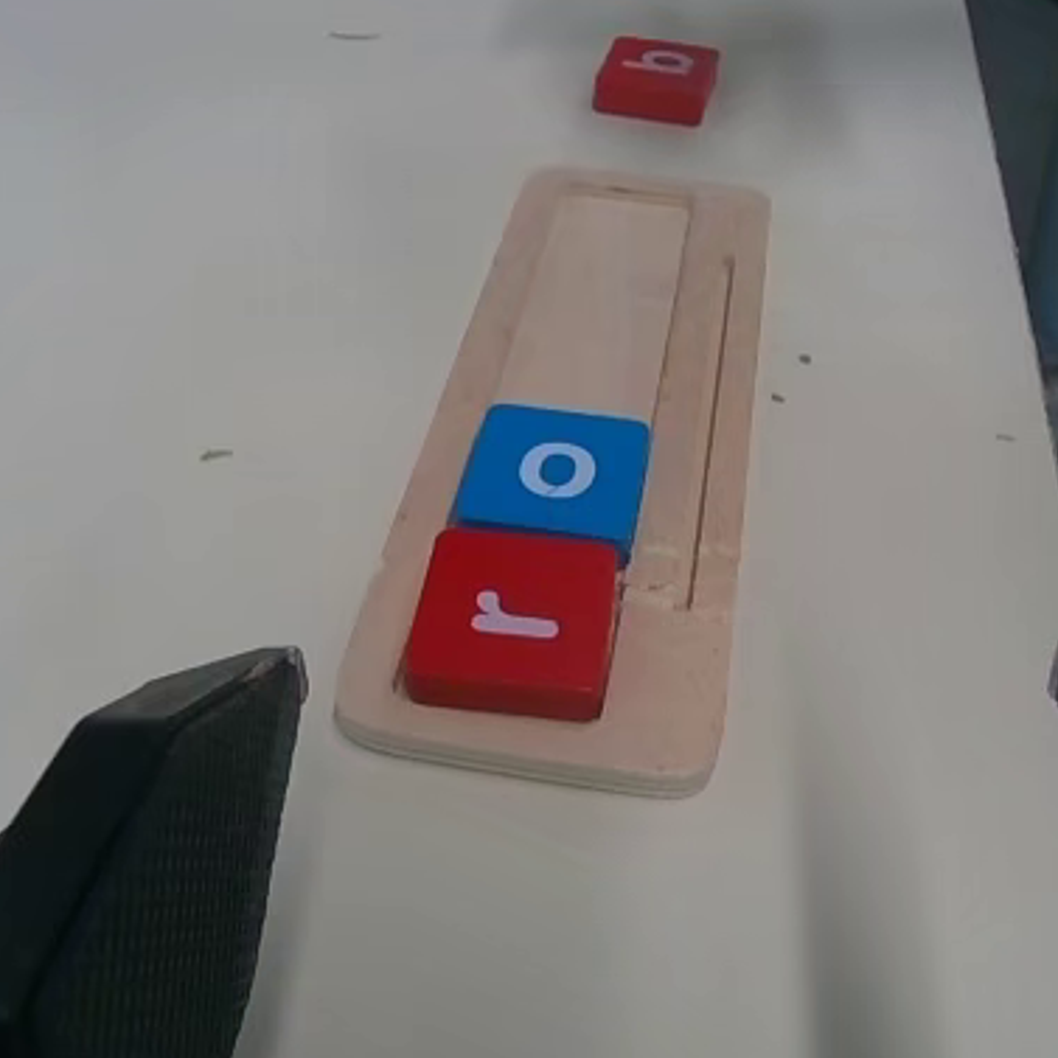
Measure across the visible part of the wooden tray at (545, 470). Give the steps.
True size ≈ 6.2 cm
Edge pixels: (422, 453), (742, 499)
Size in the image = √((742 - 422)² + (499 - 453)²) = 323 px
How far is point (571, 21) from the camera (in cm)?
35.8
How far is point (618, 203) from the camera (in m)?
0.280
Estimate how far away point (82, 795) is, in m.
0.070
